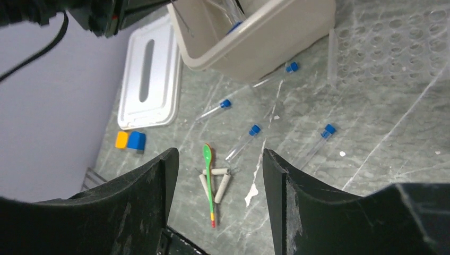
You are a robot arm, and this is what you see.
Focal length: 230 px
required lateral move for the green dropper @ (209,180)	left
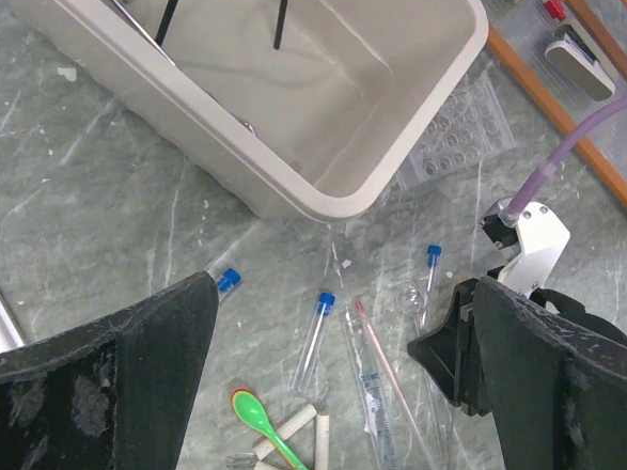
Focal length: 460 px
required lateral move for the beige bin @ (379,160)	right
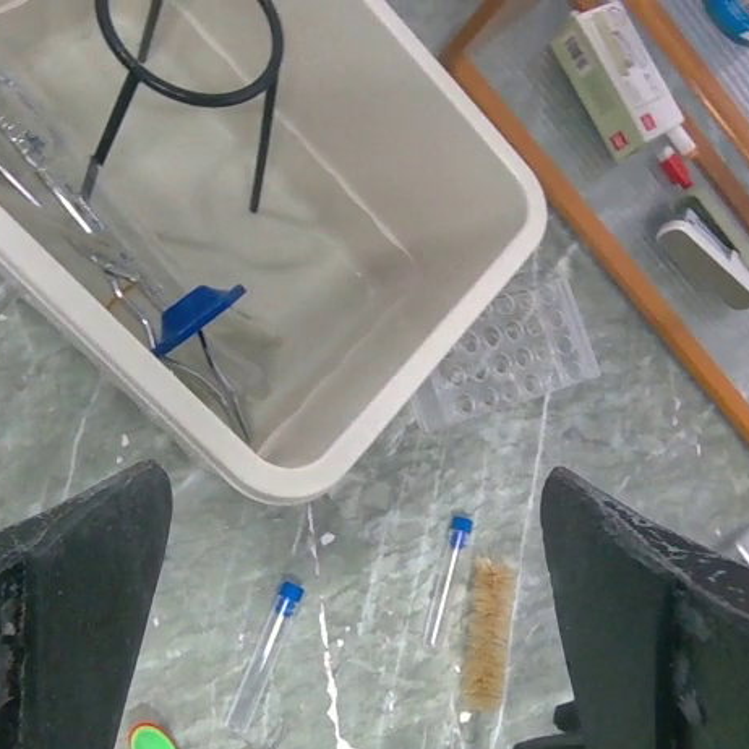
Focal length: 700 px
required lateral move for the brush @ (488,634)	right
